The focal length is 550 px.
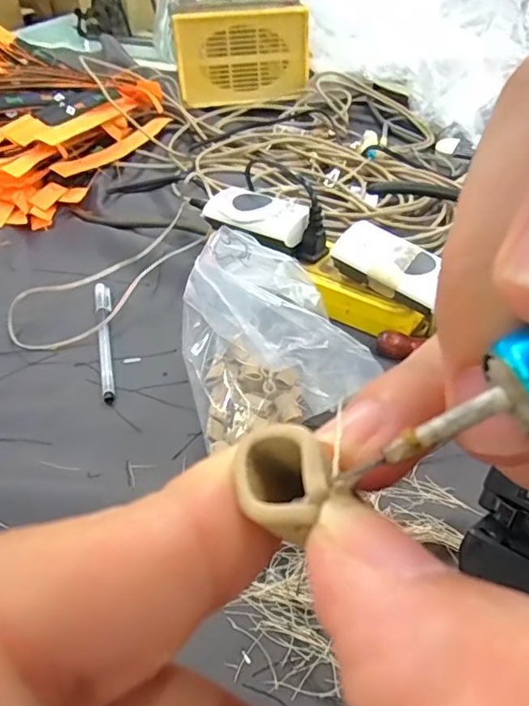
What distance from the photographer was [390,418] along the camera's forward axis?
64mm

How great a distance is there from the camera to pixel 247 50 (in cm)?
75.7

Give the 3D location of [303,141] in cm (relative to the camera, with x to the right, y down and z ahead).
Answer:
(4.8, -25.5, 67.8)

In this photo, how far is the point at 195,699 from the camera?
2.02 inches

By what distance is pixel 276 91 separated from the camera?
79.8 cm

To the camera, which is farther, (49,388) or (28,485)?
(49,388)

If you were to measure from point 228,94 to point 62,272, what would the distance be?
415 millimetres

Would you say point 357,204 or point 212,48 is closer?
point 357,204

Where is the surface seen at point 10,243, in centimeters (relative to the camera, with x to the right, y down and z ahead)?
(-24.4, -10.5, 54.5)

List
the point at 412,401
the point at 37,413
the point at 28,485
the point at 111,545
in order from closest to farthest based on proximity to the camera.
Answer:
the point at 111,545 → the point at 412,401 → the point at 28,485 → the point at 37,413

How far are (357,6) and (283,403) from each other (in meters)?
0.855

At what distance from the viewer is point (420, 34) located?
34.65 inches

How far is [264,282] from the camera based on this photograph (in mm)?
342

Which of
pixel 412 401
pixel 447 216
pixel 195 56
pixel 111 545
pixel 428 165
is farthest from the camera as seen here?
pixel 195 56

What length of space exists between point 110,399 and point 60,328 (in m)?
0.099

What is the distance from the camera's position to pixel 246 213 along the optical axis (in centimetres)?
46.4

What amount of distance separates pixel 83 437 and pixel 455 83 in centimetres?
64.7

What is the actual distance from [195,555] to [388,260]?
379mm

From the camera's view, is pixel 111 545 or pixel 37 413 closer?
pixel 111 545

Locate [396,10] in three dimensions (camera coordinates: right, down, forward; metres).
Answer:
(0.213, -0.544, 0.899)

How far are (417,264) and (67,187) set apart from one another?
401mm

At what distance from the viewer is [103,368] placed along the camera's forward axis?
0.411m

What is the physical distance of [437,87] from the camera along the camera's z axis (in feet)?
2.401
